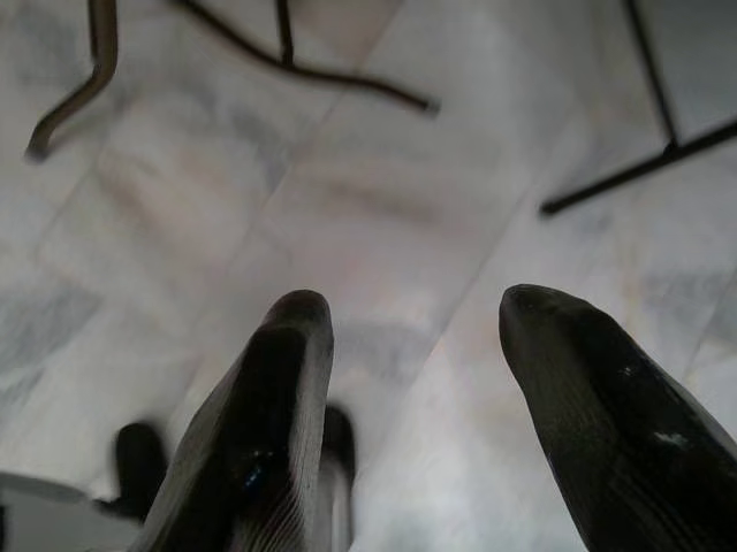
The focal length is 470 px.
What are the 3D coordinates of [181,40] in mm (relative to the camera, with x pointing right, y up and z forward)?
(-312, 391, 772)

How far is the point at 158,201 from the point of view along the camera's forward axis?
693 millimetres

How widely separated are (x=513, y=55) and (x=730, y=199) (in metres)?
0.427

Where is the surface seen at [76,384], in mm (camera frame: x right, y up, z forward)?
(-409, -155, 651)

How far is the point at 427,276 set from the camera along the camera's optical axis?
0.663m

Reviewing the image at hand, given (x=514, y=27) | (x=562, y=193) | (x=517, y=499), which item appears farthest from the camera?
(x=514, y=27)

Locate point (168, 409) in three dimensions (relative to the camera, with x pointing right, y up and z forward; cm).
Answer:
(-27.4, -18.7, 63.9)

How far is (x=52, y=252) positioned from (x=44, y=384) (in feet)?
0.625

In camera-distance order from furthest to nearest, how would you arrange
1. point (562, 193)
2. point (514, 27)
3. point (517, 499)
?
1. point (514, 27)
2. point (562, 193)
3. point (517, 499)

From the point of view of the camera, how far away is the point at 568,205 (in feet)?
2.166

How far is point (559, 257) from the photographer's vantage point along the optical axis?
0.667 meters

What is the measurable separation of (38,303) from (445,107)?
691 millimetres

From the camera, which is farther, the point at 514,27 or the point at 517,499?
the point at 514,27

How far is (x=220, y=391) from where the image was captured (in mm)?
83

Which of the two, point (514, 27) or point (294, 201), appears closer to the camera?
point (294, 201)

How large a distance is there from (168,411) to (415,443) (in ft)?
1.114

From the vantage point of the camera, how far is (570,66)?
2.751ft

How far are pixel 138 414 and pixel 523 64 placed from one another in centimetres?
85.0

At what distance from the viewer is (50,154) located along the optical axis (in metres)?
0.724

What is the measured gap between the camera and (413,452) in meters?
0.623

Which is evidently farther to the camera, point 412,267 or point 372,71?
point 372,71

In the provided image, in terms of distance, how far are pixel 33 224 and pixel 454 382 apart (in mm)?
659

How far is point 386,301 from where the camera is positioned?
25.91 inches
